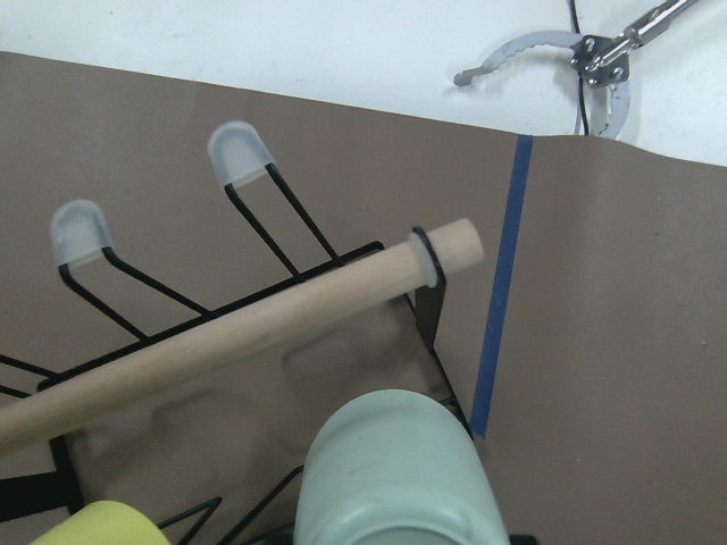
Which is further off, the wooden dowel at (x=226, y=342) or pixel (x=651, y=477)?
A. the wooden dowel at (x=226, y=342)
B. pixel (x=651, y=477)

B. pixel (x=651, y=477)

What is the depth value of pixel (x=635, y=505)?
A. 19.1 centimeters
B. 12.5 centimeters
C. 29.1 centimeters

C. 29.1 centimeters

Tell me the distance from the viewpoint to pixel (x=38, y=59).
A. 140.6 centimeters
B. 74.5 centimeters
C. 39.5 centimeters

C. 39.5 centimeters

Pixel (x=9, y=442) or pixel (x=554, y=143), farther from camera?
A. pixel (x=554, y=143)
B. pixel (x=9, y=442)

A. pixel (x=554, y=143)

